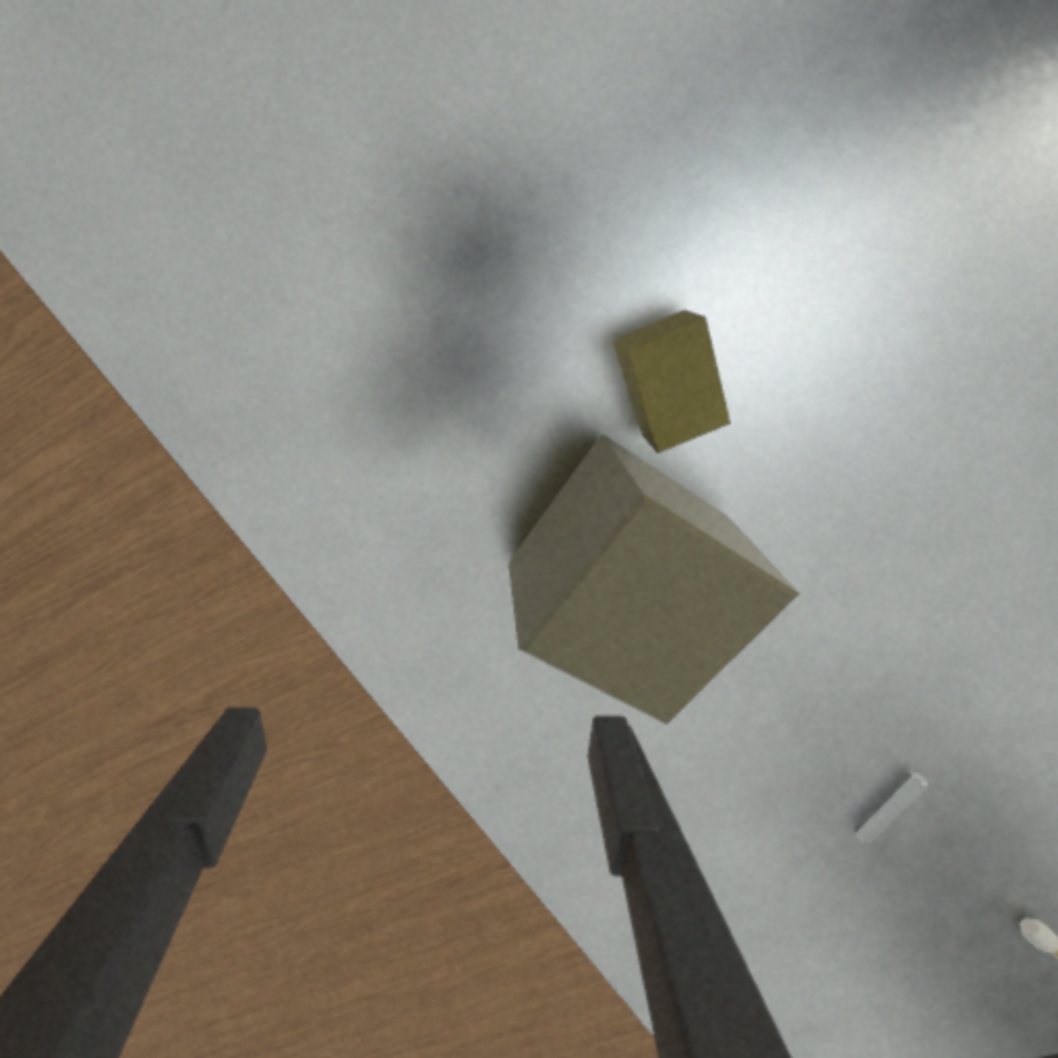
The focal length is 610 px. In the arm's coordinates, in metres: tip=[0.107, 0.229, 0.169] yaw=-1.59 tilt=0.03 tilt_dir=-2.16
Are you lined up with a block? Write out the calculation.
Block: at (673, 379)
Where the gripper would land: (445, 522)
Offset right in the picture: about 0.066 m
Offset up in the picture: about 0.054 m
Picture right, in the arm's axes = (cos(yaw), sin(yaw)) = (cos(-1.59), sin(-1.59)) = (-0.019, -1.000)
Picture up, in the arm's axes = (-sin(yaw), cos(yaw)) = (1.000, -0.019)
Move = offset right * picture right + offset up * picture up = 0.066 * (-0.019, -1.000) + 0.054 * (1.000, -0.019) = (0.053, -0.067) m
New position = tip + move = (0.107, 0.229) + (0.053, -0.067) = (0.160, 0.162) m
Length of the move = sqrt(0.053^2 + (-0.067)^2) = 0.085 m
Lined up (within 0.02 m)? 0.085 >= 0.02, so no
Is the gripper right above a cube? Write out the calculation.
Cube: at (640, 584)
Where the gripper would land: (445, 522)
Offset right in the picture: about 0.054 m
Offset up in the picture: about 0.007 m (measured in the arm's xy plane; from this camera angle, the point appears below the landing spot)
Picture right, in the arm's axes = (cos(yaw), sin(yaw)) = (cos(-1.59), sin(-1.59)) = (-0.019, -1.000)
Picture up, in the arm's axes = (-sin(yaw), cos(yaw)) = (1.000, -0.019)
Move = offset right * picture right + offset up * picture up = 0.054 * (-0.019, -1.000) + 0.007 * (1.000, -0.019) = (0.006, -0.054) m
New position = tip + move = (0.107, 0.229) + (0.006, -0.054) = (0.113, 0.175) m
Length of the move = sqrt(0.006^2 + (-0.054)^2) = 0.054 m
Lined up (within 0.02 m)? 0.054 >= 0.02, so no
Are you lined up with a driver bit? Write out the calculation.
Driver bit: at (891, 806)
Where the gripper would land: (445, 522)
Offset right in the picture: about 0.208 m
Offset up in the picture: about -0.140 m
Picture right, in the arm's axes = (cos(yaw), sin(yaw)) = (cos(-1.59), sin(-1.59)) = (-0.019, -1.000)
Picture up, in the arm's axes = (-sin(yaw), cos(yaw)) = (1.000, -0.019)
Move = offset right * picture right + offset up * picture up = 0.208 * (-0.019, -1.000) + (-0.140) * (1.000, -0.019) = (-0.144, -0.205) m
New position = tip + move = (0.107, 0.229) + (-0.144, -0.205) = (-0.037, 0.024) m
Length of the move = sqrt((-0.144)^2 + (-0.205)^2) = 0.251 m
Lined up (within 0.02 m)? 0.251 >= 0.02, so no
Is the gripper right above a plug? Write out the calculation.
Plug: at (1042, 938)
Where the gripper would land: (445, 522)
Offset right in the picture: about 0.324 m
Offset up in the picture: about -0.239 m
Picture right, in the arm's axes = (cos(yaw), sin(yaw)) = (cos(-1.59), sin(-1.59)) = (-0.019, -1.000)
Picture up, in the arm's axes = (-sin(yaw), cos(yaw)) = (1.000, -0.019)
Move = offset right * picture right + offset up * picture up = 0.324 * (-0.019, -1.000) + (-0.239) * (1.000, -0.019) = (-0.245, -0.319) m
New position = tip + move = (0.107, 0.229) + (-0.245, -0.319) = (-0.138, -0.090) m
Length of the move = sqrt((-0.245)^2 + (-0.319)^2) = 0.402 m
Lined up (within 0.02 m)? 0.402 >= 0.02, so no
